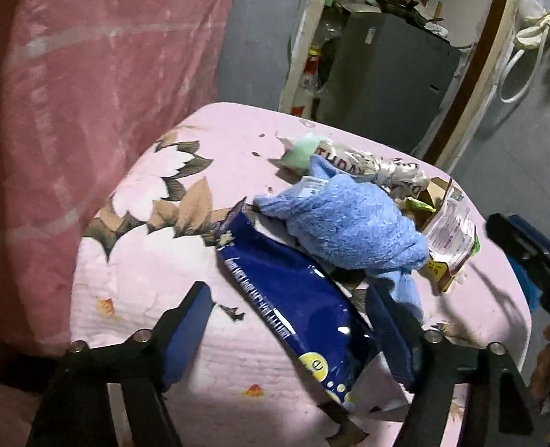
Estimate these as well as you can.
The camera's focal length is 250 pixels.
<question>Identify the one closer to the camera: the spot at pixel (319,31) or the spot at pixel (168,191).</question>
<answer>the spot at pixel (168,191)</answer>
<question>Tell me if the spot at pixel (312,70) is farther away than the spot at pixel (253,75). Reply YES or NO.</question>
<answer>YES</answer>
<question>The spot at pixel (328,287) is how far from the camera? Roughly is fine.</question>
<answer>13 cm</answer>
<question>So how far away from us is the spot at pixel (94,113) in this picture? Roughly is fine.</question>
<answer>12 cm</answer>
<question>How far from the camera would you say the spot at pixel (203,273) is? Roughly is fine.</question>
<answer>13 cm</answer>
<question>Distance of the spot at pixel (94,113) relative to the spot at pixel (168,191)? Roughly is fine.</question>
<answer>8 cm</answer>
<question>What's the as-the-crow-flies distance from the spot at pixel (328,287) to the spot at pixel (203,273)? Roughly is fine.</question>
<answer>7 cm</answer>
